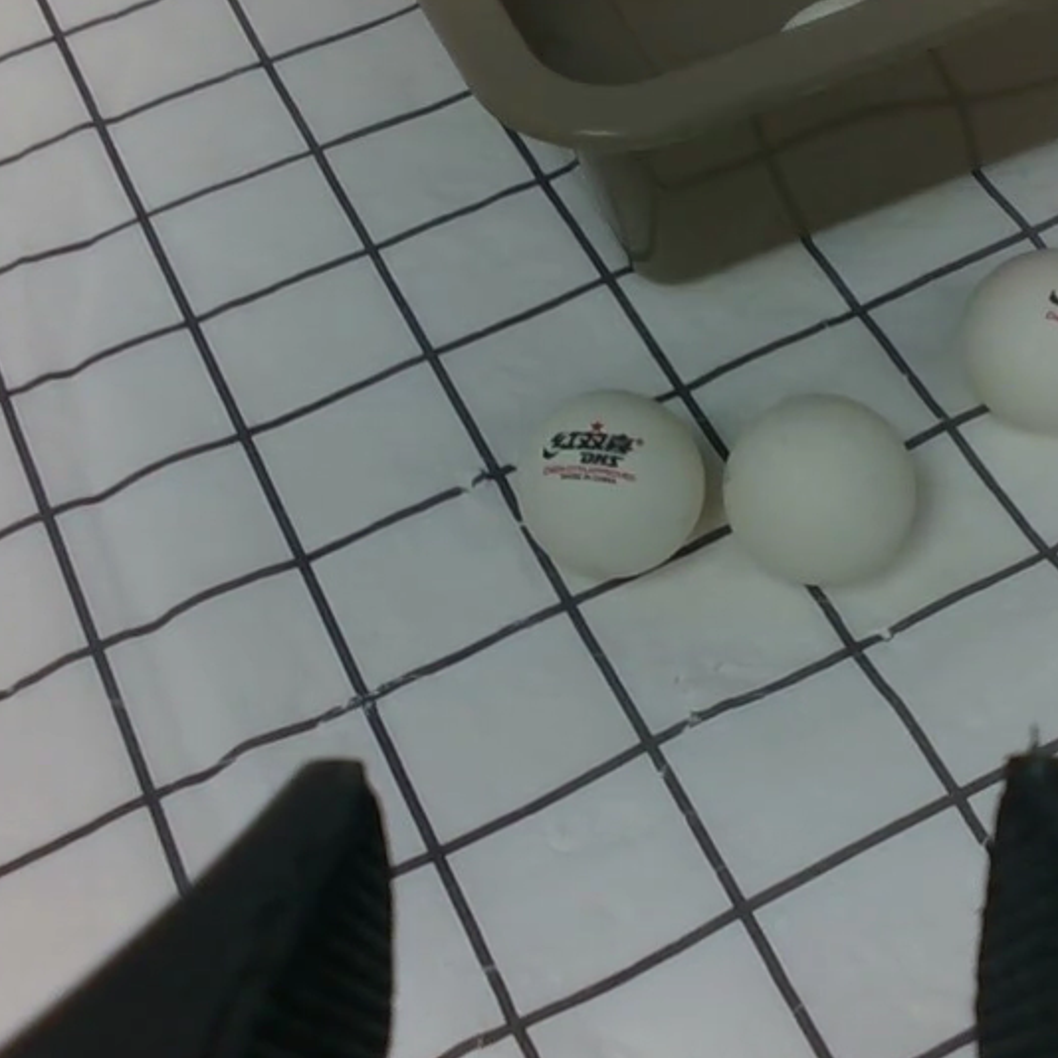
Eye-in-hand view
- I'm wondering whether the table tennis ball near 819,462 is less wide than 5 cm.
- Yes
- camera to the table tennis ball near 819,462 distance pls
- 35.6 cm
